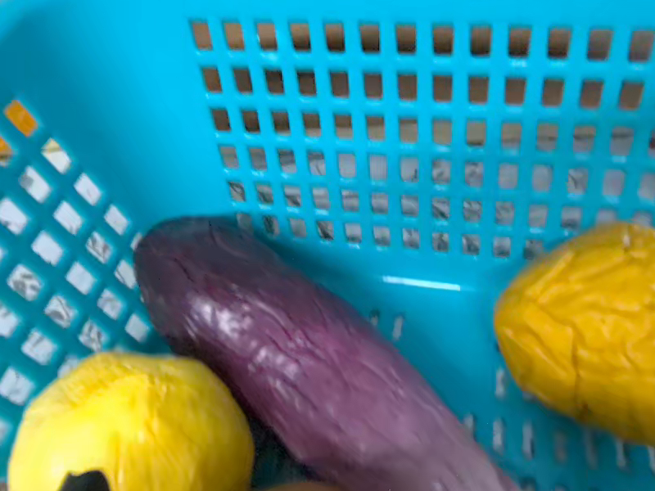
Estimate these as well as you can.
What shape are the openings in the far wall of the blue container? The openings are roughly square.
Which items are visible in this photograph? A basket, an eggplant and two yellowish, rounded items
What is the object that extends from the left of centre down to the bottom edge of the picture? A purple eggplant
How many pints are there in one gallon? There are eight pints in one gallon.
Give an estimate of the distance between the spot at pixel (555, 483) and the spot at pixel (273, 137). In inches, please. 5.1 inches
